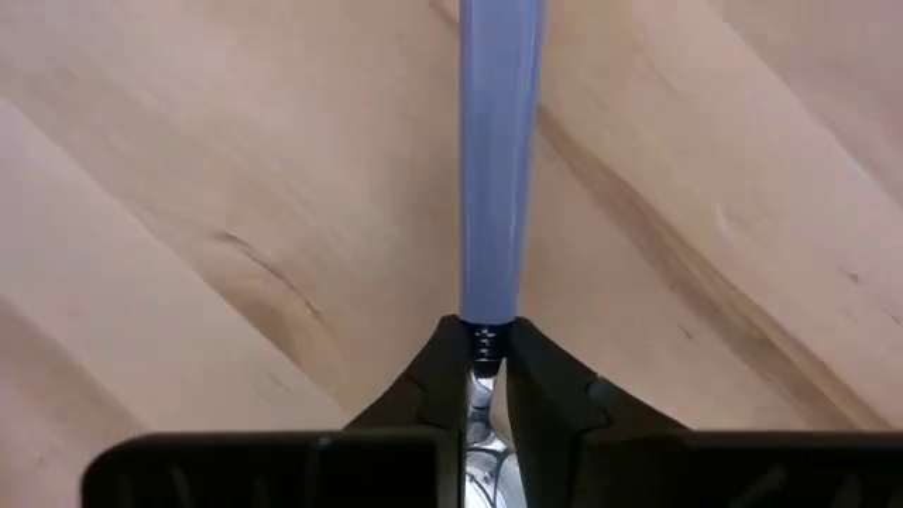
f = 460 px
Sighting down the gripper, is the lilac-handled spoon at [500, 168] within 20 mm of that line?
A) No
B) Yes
A) No
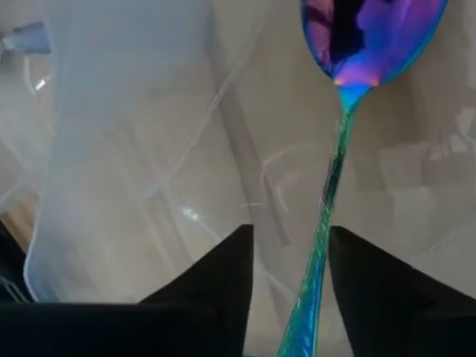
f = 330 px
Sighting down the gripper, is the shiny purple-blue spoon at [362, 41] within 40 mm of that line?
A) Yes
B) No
B) No
